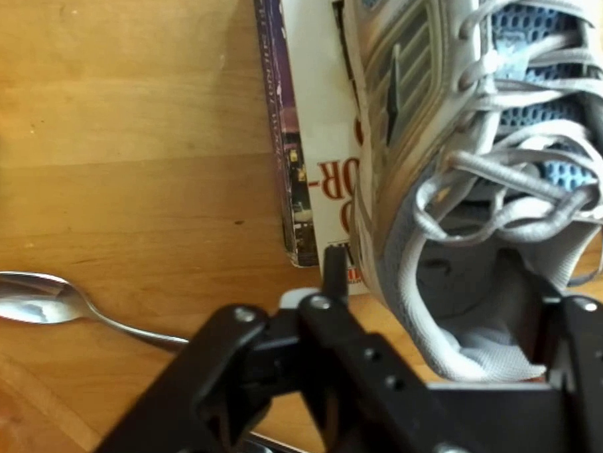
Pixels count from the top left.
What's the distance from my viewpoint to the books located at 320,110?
I'd say 25.4 centimetres.
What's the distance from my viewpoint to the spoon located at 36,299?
I'd say 32.8 centimetres.
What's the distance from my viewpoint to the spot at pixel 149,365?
I'd say 36.6 centimetres.
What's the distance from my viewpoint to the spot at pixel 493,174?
I'd say 13.8 centimetres.
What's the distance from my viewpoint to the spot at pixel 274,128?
I'd say 28.3 centimetres.
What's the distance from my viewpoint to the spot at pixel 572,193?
I'd say 13.4 centimetres.
